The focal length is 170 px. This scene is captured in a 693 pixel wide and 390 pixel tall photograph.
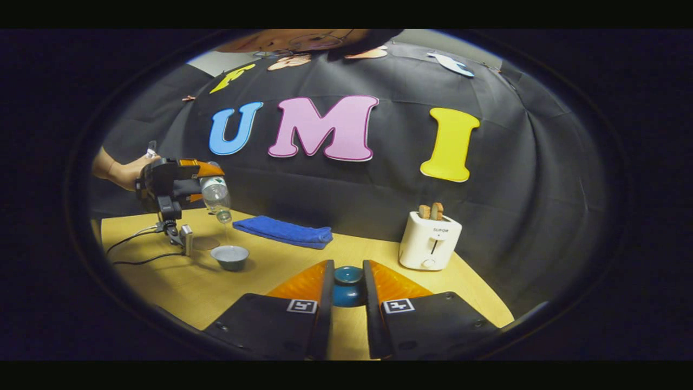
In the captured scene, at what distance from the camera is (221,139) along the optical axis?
529 millimetres

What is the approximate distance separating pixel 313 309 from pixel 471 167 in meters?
0.600

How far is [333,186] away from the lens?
21.26 inches

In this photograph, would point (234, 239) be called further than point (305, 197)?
No

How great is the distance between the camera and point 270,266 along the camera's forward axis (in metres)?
0.309

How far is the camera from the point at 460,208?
463 millimetres

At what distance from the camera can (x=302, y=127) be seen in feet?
1.595

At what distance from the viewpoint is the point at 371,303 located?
0.247 feet

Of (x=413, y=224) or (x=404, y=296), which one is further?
(x=413, y=224)

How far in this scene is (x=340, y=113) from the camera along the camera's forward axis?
1.485ft

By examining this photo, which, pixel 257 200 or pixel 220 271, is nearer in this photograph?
pixel 220 271

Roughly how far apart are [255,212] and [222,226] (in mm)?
199

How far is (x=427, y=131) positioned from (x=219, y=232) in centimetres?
78.0

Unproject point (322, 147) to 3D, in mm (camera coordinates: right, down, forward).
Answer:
(-80, -225, 501)

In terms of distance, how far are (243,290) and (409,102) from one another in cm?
71.1

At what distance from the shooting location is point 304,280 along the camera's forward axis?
0.103m

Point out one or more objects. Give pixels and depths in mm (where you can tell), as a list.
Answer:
- folded blue towel [285,231]: 526 mm
- dark teal lid [348,286]: 112 mm
- tilted bottle [216,198]
- wooden table [259,281]: 243 mm
- teacup [230,256]: 278 mm
- black cable [147,261]

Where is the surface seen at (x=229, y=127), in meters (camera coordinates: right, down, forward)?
(-0.559, -0.439, 0.509)
